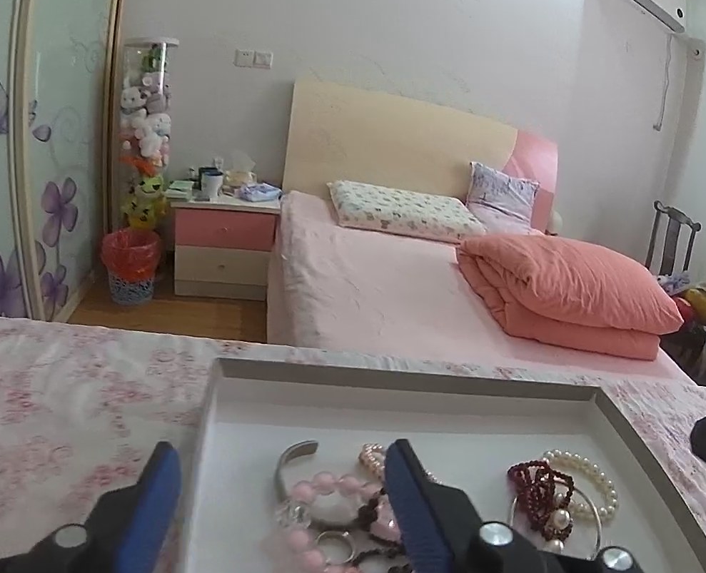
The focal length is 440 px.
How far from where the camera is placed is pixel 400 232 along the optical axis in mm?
1793

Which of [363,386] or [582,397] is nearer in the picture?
[363,386]

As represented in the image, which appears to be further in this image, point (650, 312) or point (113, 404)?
point (650, 312)

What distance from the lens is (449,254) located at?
1.72 meters

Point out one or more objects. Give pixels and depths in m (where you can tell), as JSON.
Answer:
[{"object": "ring", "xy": [334, 546]}, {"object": "pink bed", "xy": [393, 300], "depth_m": 1.245}, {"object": "pink bead bracelet", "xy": [322, 492]}, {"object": "white tray", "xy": [631, 479], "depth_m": 0.274}, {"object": "red bin", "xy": [133, 267], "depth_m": 1.682}, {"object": "nightstand", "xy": [222, 242], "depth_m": 1.837}]

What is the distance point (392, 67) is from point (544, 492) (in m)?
2.13

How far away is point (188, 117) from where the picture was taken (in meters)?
1.91

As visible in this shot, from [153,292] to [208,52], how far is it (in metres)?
1.19

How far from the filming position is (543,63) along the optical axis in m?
2.08

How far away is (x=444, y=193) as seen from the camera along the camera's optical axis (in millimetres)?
2211

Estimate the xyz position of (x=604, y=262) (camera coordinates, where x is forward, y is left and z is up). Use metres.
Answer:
(1.251, -0.815, 0.100)

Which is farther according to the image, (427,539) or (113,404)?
(113,404)

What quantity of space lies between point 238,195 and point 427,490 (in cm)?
190.5

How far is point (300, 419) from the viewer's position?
0.911ft

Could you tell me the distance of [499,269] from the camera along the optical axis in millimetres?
1338

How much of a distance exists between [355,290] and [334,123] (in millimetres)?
1090

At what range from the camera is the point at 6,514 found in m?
0.15

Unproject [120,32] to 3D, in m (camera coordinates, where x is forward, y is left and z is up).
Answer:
(1.652, 1.041, 1.286)
